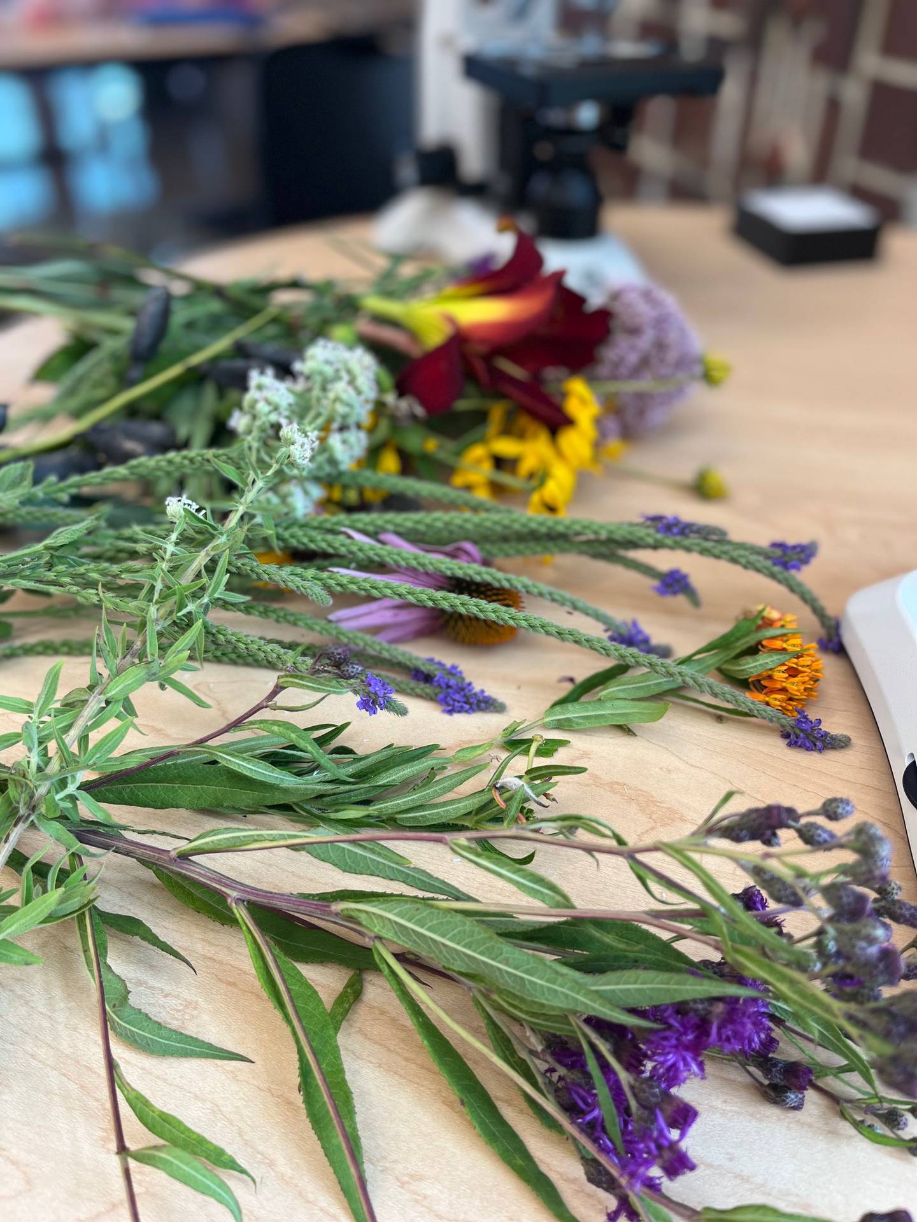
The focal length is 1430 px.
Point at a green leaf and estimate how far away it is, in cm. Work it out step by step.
Location: (483, 956)
Endpoints: (346, 904), (644, 1024)
Apparent size = √((644 − 346)² + (1024 − 904)²) = 321 px
Real size ≈ 10.5 cm
Distance from the camera = focal length × real size ÷ apparent size = 1430 × 10.5 ÷ 321 = 46.8 cm
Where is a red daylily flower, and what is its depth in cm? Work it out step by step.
Location: (498, 334)
Endpoints: (370, 312), (611, 317)
Apparent size = √((611 − 370)² + (317 − 312)²) = 241 px
Real size ≈ 12.2 cm
Distance from the camera = focal length × real size ÷ apparent size = 1430 × 12.2 ÷ 241 = 72.4 cm
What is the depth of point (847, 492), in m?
0.763
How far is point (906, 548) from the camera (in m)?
0.709
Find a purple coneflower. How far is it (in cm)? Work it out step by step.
Location: (428, 617)
Endpoints: (335, 571), (519, 608)
Apparent size = √((519 − 335)² + (608 − 571)²) = 188 px
Real size ≈ 8.2 cm
Distance from the camera = focal length × real size ÷ apparent size = 1430 × 8.2 ÷ 188 = 62.4 cm
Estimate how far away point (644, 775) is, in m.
0.571
